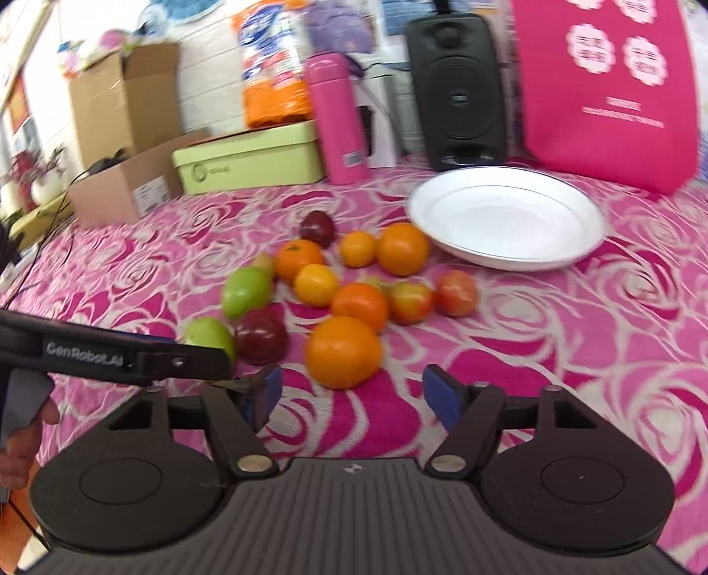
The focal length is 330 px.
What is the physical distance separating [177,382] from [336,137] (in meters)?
0.365

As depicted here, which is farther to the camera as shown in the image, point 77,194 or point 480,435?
point 77,194

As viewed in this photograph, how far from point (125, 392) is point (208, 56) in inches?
26.12

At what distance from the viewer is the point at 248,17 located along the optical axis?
412 mm

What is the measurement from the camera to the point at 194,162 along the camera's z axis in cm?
50.5

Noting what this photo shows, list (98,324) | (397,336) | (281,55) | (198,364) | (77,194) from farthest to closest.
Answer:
(77,194) > (281,55) > (98,324) > (397,336) > (198,364)

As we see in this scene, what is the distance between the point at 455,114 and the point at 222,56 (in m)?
0.490

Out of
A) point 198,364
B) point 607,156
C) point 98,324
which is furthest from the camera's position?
point 607,156

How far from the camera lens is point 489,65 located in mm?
321

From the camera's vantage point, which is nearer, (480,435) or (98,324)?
(480,435)

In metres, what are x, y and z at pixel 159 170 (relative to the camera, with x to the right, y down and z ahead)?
(-0.370, -0.222, 0.523)

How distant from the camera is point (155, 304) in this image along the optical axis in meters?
0.282

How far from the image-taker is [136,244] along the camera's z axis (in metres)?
0.427

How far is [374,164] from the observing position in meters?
0.491

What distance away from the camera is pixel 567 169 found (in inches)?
14.33

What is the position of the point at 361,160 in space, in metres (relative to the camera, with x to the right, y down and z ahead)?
(0.010, -0.180, 0.445)

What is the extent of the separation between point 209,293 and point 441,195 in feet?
0.860

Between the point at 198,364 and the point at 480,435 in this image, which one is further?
the point at 198,364

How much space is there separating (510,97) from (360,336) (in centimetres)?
48.5

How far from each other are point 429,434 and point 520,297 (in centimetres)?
13.1

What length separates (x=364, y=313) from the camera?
8.07 inches

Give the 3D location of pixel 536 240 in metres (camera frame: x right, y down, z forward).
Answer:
(0.170, -0.044, 0.274)

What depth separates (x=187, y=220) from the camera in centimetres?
45.1
